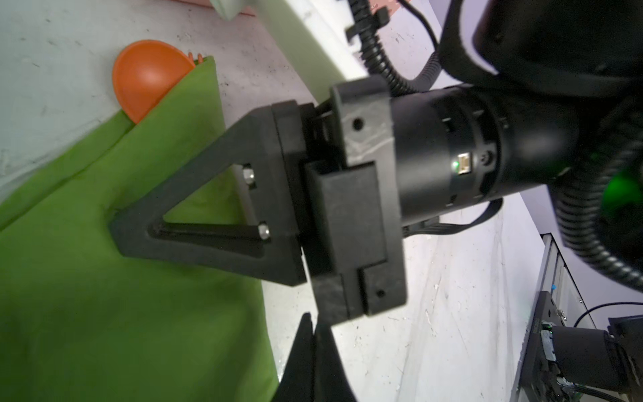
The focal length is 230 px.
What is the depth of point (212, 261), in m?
0.09
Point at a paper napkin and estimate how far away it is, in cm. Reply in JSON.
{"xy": [104, 278], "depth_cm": 9.4}
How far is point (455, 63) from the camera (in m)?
0.09
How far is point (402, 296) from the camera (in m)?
0.07
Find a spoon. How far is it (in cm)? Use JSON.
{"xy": [146, 79], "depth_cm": 11.5}
